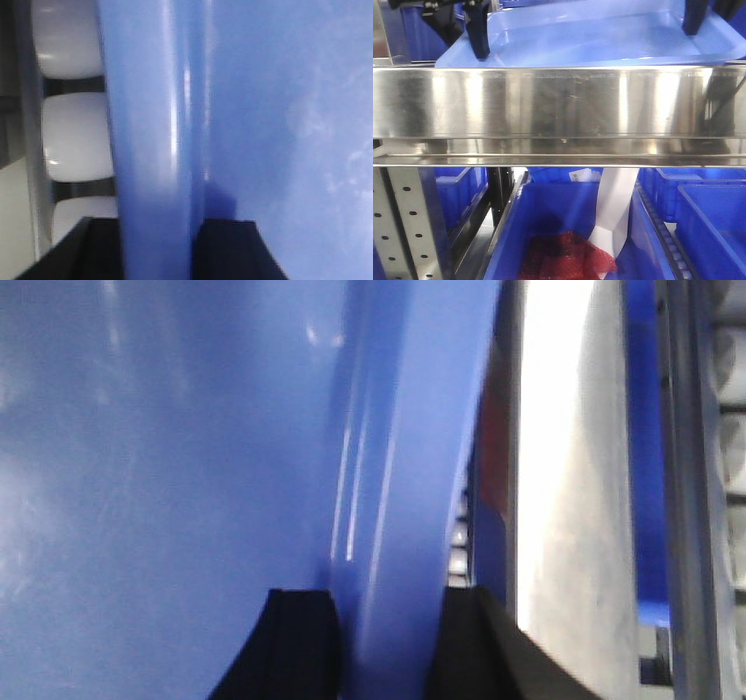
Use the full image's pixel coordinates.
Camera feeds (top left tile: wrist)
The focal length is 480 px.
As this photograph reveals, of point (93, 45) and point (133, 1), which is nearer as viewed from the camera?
point (133, 1)

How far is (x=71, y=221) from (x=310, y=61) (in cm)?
10.1

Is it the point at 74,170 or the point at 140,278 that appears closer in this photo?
the point at 140,278

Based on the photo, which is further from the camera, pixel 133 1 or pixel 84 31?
pixel 84 31

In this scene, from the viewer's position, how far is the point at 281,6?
0.397 feet

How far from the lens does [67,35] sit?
167 mm

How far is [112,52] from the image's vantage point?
0.275 feet

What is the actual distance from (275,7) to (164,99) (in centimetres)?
5.0

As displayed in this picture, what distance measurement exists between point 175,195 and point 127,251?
13 mm

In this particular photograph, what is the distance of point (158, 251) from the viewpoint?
8.9 centimetres

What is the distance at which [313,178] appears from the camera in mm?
133

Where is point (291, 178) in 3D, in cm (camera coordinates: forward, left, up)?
(13.3, -2.8, -1.0)

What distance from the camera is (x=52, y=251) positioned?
9.2 centimetres

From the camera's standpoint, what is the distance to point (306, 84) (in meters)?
0.127

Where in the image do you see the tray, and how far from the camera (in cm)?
[316,132], 13.1 cm

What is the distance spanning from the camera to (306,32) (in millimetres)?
123

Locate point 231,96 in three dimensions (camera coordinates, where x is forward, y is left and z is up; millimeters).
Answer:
(128, -12, 11)
